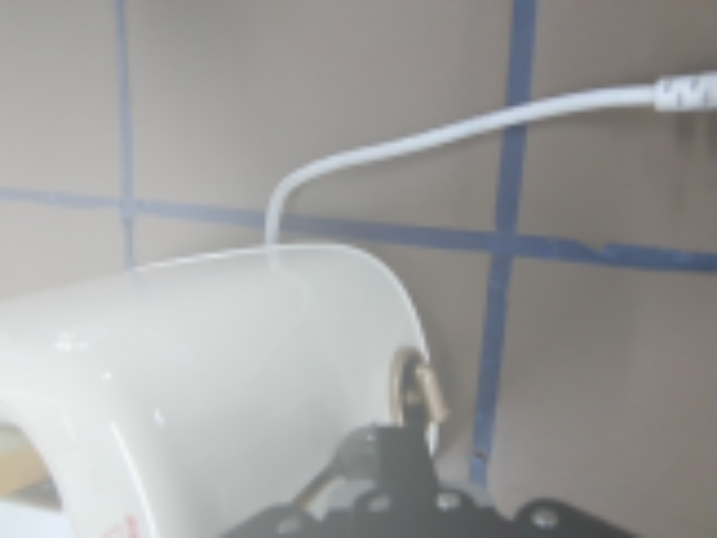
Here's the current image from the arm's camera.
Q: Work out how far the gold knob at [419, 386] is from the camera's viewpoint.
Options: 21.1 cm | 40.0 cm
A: 21.1 cm
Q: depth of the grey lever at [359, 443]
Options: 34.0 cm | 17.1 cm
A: 17.1 cm
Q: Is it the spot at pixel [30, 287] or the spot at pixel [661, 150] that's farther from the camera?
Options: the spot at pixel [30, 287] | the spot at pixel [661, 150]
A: the spot at pixel [30, 287]
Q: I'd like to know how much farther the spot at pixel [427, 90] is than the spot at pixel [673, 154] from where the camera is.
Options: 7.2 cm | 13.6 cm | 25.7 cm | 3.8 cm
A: 3.8 cm
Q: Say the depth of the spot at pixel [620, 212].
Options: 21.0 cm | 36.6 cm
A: 21.0 cm
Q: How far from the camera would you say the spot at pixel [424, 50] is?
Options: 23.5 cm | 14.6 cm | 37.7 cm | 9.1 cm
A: 23.5 cm
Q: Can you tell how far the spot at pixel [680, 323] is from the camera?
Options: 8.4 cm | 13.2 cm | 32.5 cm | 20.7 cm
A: 20.7 cm
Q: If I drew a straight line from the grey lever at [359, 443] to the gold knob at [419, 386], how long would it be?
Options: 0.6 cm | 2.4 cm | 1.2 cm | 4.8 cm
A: 4.8 cm
